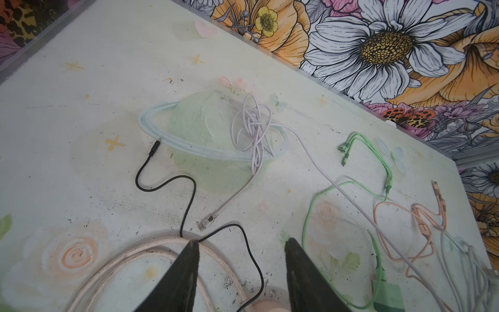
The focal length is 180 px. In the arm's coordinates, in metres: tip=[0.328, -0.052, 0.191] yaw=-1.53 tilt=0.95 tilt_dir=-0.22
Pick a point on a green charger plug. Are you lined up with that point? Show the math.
Green charger plug: at (388, 301)
Where the gripper would land if it went straight down: (196, 244)
Offset right in the image ~ 0.322 m
Offset up in the image ~ -0.085 m
Image right, in the arm's axes = (cos(yaw), sin(yaw)) = (cos(-1.53), sin(-1.53)) = (0.041, -0.999)
Image up, in the arm's axes = (-sin(yaw), cos(yaw)) = (0.999, 0.041)
Move = offset right * image right + offset up * image up = 0.322 * (0.041, -0.999) + (-0.085) * (0.999, 0.041) = (-0.072, -0.325) m
Target = tip + move = (0.328, -0.052) + (-0.072, -0.325) = (0.256, -0.377) m
Distance to move = sqrt((-0.072)**2 + (-0.325)**2) = 0.333 m
Lined up (within 0.02 m)? 0.333 >= 0.02, so no
